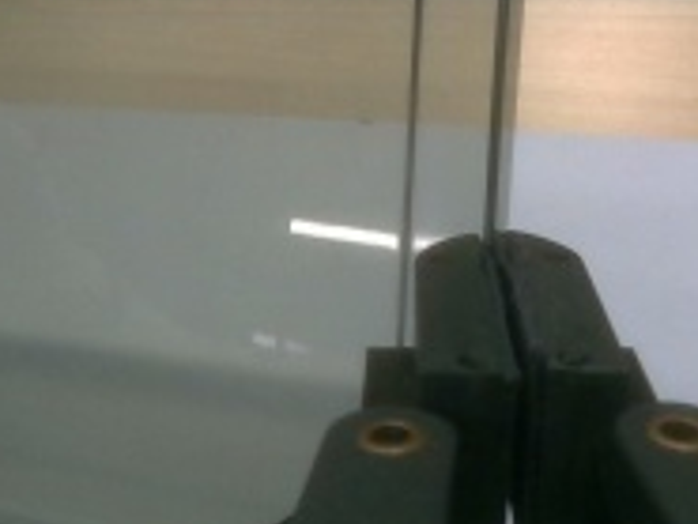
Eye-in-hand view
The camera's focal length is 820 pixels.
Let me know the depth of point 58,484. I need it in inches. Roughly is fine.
The camera is 8 inches from point 58,484.
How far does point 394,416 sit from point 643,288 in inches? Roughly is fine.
Close to 5 inches.
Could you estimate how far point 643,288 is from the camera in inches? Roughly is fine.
8 inches from the camera.
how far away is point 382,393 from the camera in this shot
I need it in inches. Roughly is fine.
Maybe 3 inches.
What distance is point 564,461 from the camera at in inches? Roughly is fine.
I'd estimate 3 inches.
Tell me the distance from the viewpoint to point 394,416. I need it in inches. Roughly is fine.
3 inches from the camera.
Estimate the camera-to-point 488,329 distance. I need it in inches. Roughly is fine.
Maybe 3 inches.
